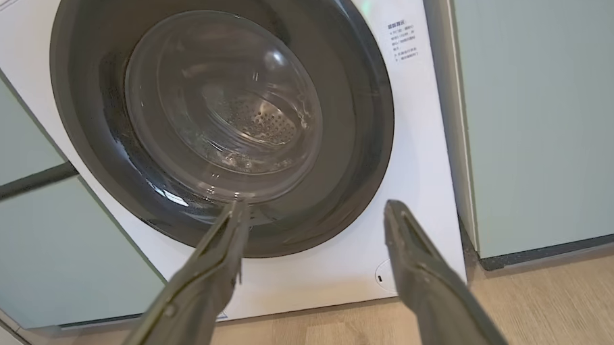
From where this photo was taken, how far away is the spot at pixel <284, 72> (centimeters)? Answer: The depth is 46.0 cm.
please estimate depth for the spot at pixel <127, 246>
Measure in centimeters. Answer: I'd estimate 69.3 cm.
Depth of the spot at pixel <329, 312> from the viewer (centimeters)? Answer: I'd say 74.2 cm.
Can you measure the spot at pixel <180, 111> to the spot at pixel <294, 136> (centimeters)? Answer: Somewhere around 18.5 cm.
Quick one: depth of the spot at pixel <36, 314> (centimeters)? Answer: It's roughly 89.3 cm from the lens.
